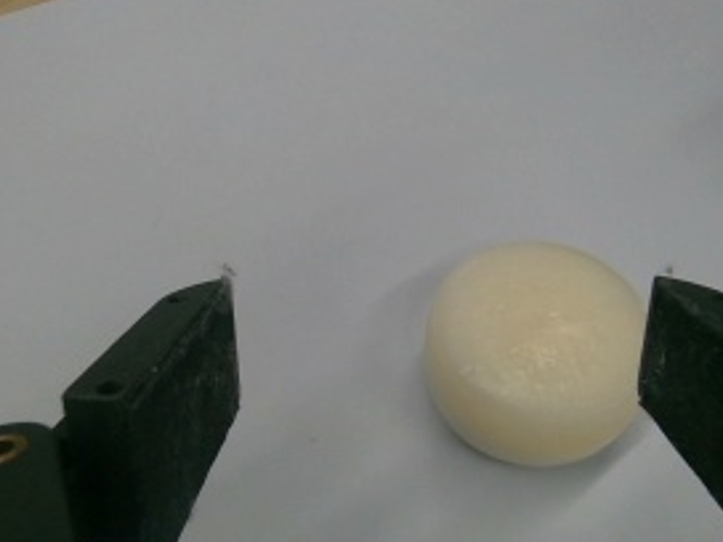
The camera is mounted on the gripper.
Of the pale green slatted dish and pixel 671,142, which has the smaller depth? Not in frame
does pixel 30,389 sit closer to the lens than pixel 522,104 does Yes
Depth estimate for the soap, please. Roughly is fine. About 6in
